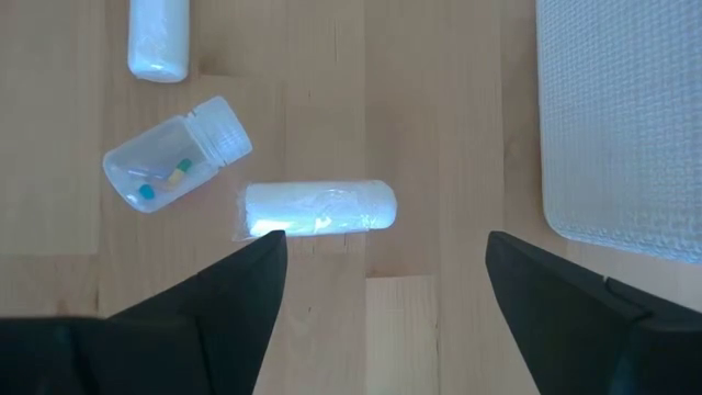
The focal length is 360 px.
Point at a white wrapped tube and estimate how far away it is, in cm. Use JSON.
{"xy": [319, 209], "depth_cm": 18.3}
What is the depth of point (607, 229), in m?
0.183
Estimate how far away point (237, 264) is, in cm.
8.4
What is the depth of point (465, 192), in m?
0.223
